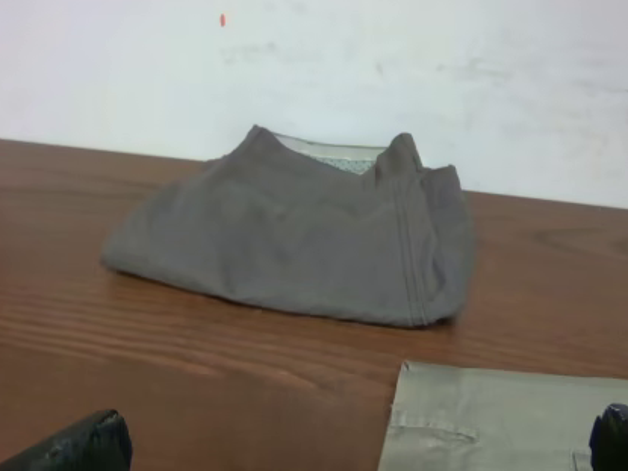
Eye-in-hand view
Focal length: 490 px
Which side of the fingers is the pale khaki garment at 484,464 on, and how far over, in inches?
right by 2.8 in
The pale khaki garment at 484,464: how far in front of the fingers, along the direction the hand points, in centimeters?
13.3 cm
